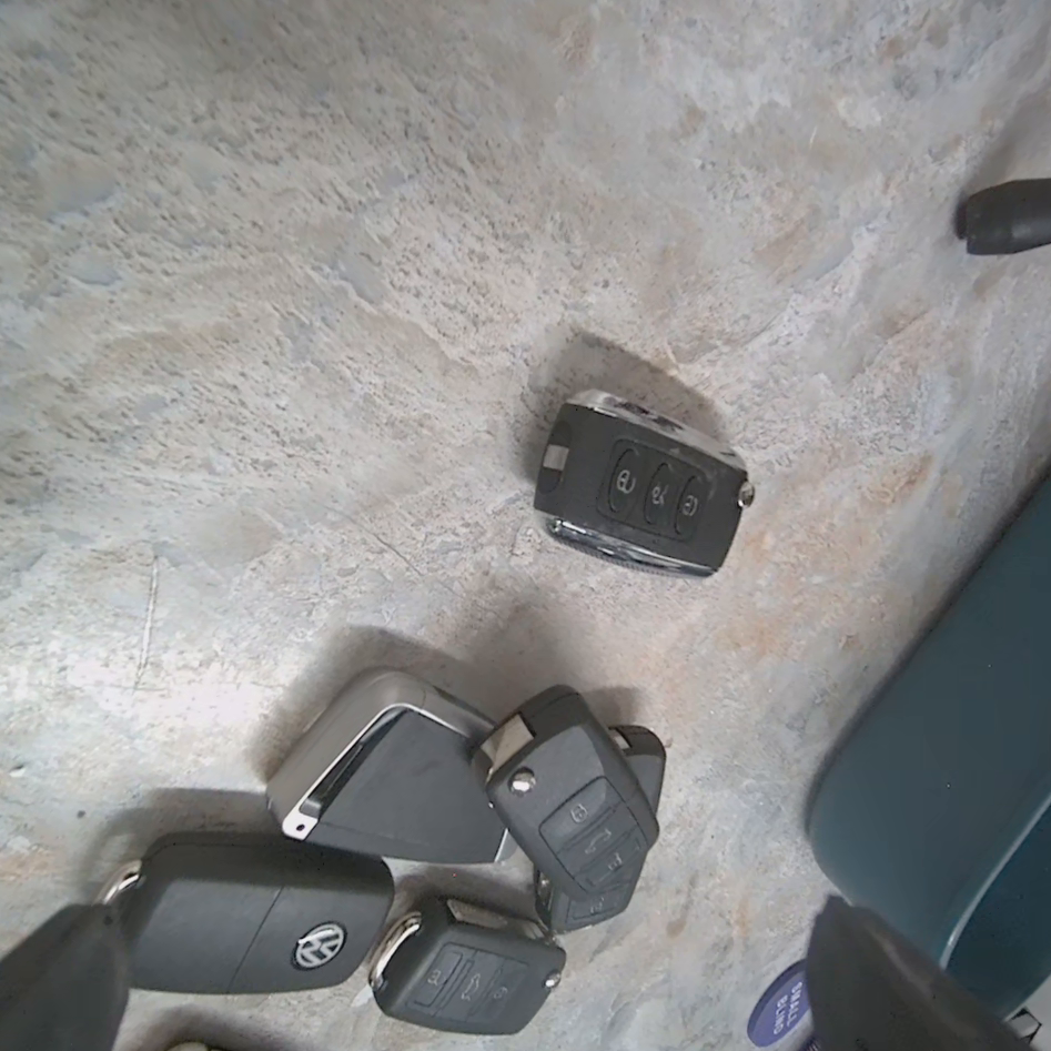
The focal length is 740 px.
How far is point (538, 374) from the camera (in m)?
0.167
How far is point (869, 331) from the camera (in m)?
0.217
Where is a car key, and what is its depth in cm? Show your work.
Pixel: (464, 969)
Endpoints: (449, 1030), (483, 909)
Apparent span = √((483 − 449)² + (1030 − 909)²) = 126 px
Physical span ≈ 3.4 cm
Distance = focal length × physical span ÷ apparent span = 740 × 3.4 ÷ 126 = 20.0 cm
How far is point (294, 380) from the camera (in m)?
0.141
